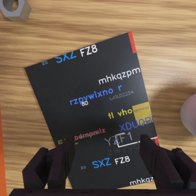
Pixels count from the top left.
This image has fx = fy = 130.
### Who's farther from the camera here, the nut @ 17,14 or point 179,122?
Point 179,122, by depth.

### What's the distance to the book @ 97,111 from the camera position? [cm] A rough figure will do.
It's about 18cm away.

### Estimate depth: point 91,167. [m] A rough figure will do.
Depth: 0.20m.

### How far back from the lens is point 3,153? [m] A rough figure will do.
About 0.23m.

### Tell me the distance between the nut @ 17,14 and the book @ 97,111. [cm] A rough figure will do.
16cm or so.

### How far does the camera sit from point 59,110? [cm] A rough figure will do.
Somewhere near 19cm.

